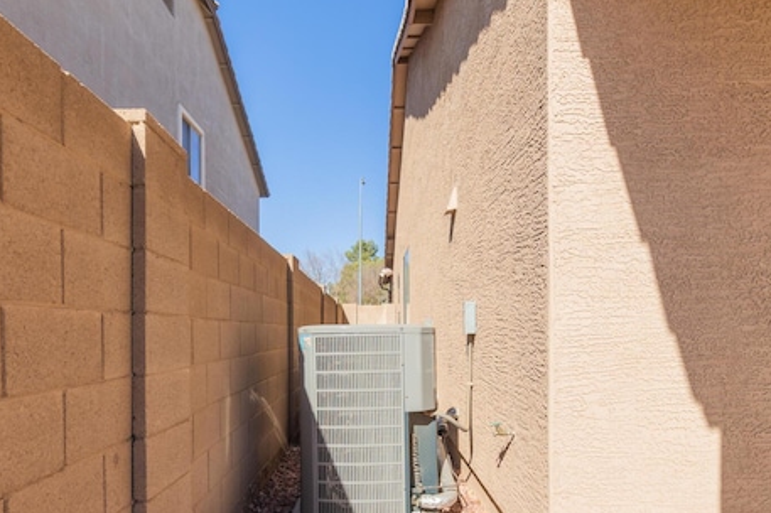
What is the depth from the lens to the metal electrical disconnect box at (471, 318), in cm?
421.9
